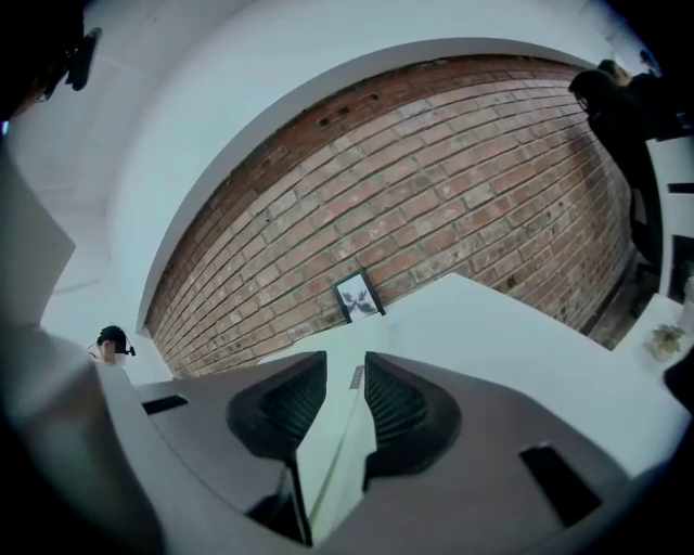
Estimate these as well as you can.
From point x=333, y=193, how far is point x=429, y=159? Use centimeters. 30.7 cm.
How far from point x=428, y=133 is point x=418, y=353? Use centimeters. 59.1 cm.
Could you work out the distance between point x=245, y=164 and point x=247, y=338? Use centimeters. 71.5 cm.
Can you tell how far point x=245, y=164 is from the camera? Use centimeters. 49.6 cm.
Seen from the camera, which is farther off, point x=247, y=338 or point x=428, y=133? Point x=247, y=338.
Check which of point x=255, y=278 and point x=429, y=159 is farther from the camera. Point x=255, y=278.
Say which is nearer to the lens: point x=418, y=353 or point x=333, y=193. Point x=418, y=353.
